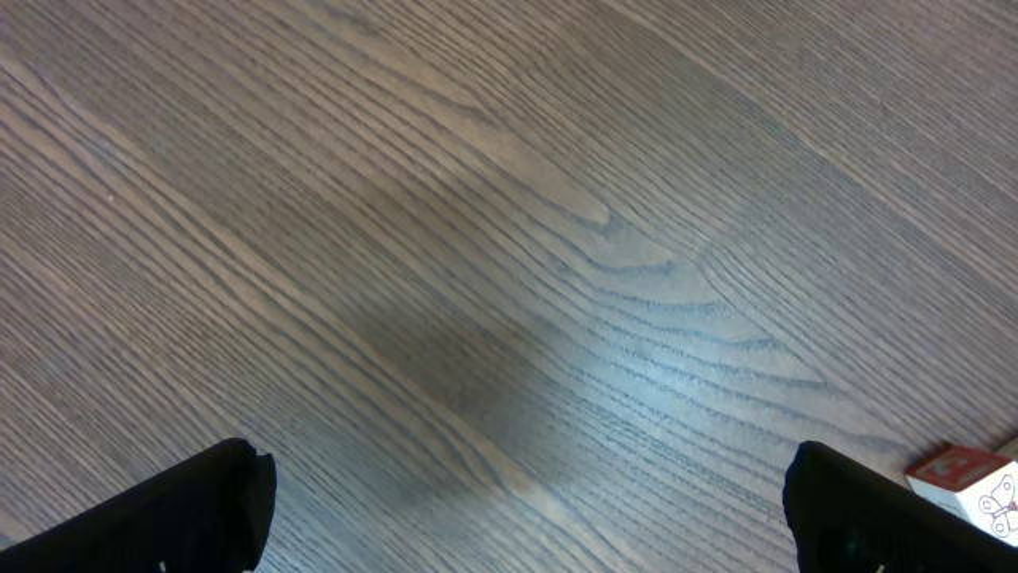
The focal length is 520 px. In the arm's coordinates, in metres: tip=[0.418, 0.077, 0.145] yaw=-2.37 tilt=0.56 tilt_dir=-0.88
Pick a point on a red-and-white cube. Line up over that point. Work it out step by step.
Red-and-white cube: at (966, 476)
Where the gripper would land: (492, 390)
Error right in the image ≈ 0.207 m
Error up in the image ≈ -0.035 m
Image right, in the arm's axes = (cos(yaw), sin(yaw)) = (cos(-2.37), sin(-2.37)) = (-0.717, -0.697)
Image up, in the arm's axes = (-sin(yaw), cos(yaw)) = (0.697, -0.717)
Move = error right × image right + error up × image up = 0.207 × (-0.717, -0.697) + (-0.035) × (0.697, -0.717) = (-0.173, -0.119) m
Goal = tip + move = (0.418, 0.077) + (-0.173, -0.119) = (0.245, -0.042) m
Length of the move = √((-0.173)² + (-0.119)²) = 0.210 m
Already lined up (within 0.02 m)? 0.210 ≥ 0.02, so no
